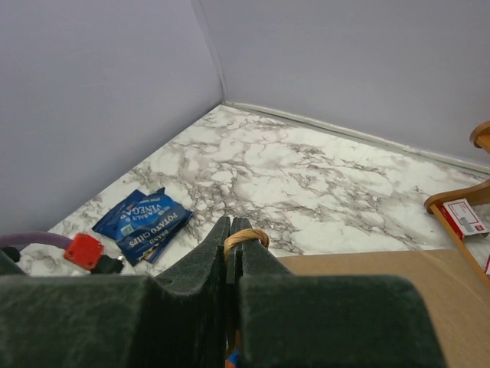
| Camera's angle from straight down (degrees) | 48 |
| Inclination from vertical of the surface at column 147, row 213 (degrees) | 72 |
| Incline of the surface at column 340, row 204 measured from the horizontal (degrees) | 0 |
